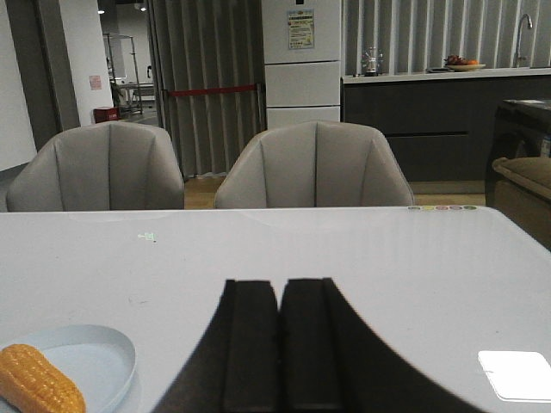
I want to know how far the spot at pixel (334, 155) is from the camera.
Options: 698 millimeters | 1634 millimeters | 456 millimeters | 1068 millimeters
1068 millimeters
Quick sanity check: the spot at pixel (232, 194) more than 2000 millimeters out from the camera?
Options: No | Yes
No
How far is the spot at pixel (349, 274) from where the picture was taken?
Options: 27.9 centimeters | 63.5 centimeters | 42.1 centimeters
63.5 centimeters
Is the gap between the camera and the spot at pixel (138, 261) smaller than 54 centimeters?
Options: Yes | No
No
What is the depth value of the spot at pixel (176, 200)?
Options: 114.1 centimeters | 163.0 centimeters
114.1 centimeters
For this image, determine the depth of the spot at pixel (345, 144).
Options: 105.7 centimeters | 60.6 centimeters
105.7 centimeters
